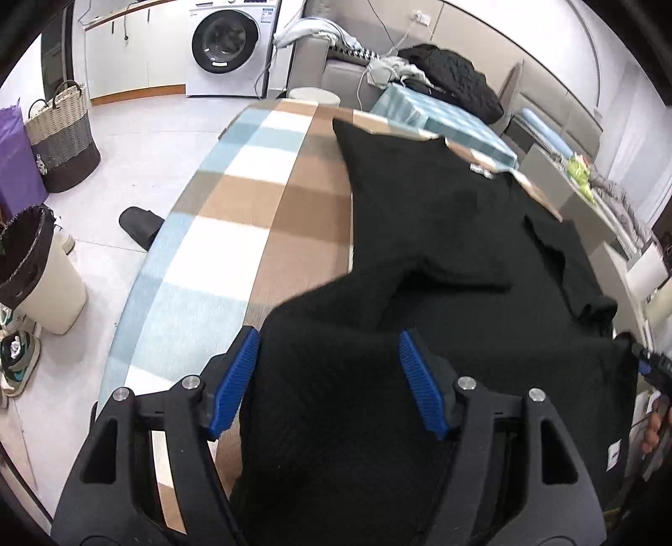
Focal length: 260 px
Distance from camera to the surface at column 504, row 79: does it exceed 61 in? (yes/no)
yes

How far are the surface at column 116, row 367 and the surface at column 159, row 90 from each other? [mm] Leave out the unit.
2886

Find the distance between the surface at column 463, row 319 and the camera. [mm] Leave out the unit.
204

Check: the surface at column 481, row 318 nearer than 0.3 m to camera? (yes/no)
yes

